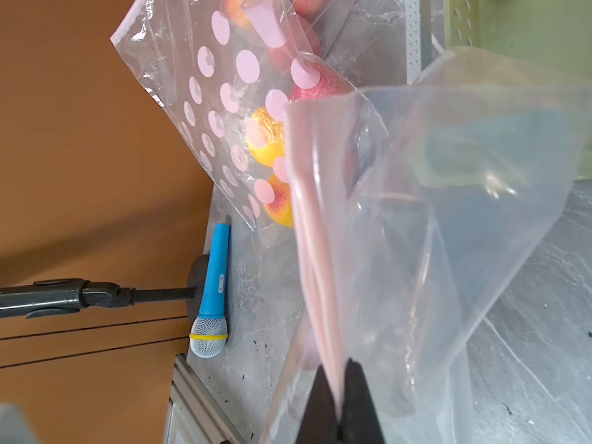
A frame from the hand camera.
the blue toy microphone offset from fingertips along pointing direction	11.1 in
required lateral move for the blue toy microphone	left
